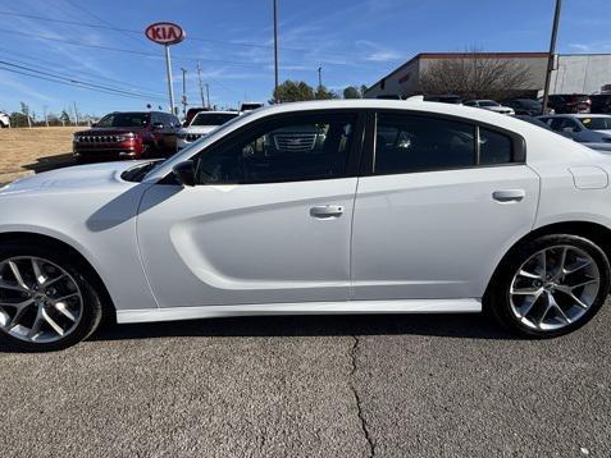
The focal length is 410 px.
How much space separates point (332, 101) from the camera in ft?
9.03

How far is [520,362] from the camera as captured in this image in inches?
100

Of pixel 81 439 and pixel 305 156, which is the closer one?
pixel 81 439

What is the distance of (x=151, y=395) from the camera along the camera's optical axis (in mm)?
2317

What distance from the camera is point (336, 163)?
8.30ft

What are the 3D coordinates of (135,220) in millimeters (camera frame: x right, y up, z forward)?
(-1028, 54, 2449)

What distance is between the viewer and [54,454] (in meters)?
1.94

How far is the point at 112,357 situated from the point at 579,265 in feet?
10.3

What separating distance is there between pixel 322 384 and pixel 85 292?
5.22 feet

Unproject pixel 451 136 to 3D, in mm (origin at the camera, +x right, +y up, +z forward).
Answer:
(934, 598, 2578)

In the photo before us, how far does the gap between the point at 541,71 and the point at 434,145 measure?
48320mm

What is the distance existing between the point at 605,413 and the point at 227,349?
2143 mm

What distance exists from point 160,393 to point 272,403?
64 centimetres

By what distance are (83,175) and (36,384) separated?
1.39m

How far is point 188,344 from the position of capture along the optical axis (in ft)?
9.13

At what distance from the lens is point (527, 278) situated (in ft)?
8.94

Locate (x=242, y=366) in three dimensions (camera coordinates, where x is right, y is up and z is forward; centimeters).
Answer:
(-39, -85, 255)

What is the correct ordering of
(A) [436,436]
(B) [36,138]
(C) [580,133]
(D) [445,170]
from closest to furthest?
(A) [436,436] < (D) [445,170] < (C) [580,133] < (B) [36,138]

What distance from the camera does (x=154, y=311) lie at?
2.64 metres

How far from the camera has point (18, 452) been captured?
77.0 inches

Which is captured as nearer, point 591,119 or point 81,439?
point 81,439

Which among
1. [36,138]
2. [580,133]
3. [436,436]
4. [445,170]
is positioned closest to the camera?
[436,436]
